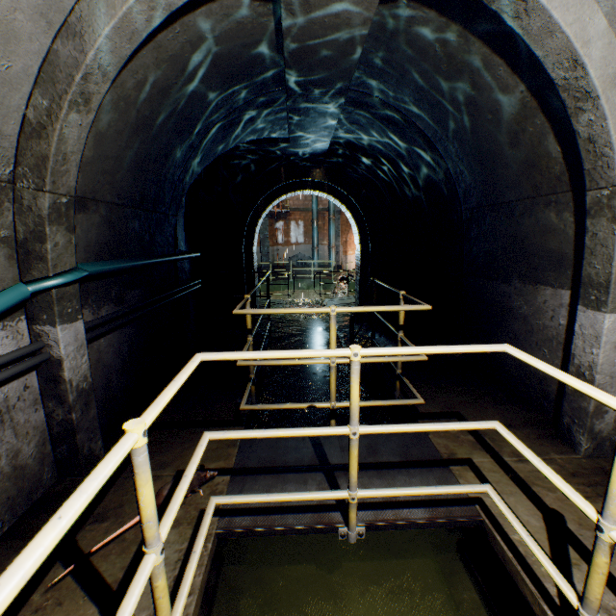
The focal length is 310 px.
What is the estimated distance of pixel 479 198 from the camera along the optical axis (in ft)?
13.5

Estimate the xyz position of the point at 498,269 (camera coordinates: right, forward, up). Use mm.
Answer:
(2443, 3959, 501)

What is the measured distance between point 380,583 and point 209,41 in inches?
197

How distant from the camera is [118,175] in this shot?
121 inches

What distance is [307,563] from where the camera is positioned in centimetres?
277

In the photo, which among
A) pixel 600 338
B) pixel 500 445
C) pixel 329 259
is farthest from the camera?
pixel 329 259

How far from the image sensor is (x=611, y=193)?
222cm

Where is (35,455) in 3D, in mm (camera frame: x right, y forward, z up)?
(-2019, 2279, -1093)

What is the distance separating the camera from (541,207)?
3.14 meters

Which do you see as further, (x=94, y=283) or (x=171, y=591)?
(x=94, y=283)

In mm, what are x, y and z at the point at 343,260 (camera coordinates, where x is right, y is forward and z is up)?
(2663, 23344, 3611)

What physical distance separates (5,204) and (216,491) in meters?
2.44

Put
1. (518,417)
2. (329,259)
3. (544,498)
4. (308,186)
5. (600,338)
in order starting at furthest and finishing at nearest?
(329,259) > (308,186) > (518,417) > (600,338) > (544,498)

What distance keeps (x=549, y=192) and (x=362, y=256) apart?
20.9 ft

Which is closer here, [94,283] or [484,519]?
[484,519]

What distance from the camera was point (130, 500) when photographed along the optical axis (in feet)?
7.43

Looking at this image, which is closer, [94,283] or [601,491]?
[601,491]

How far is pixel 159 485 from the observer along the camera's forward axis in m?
2.40

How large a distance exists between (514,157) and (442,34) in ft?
4.57

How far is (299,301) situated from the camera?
2159 cm

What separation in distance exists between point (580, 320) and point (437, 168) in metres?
3.12

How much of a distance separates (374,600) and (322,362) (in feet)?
6.34

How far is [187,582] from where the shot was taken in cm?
146
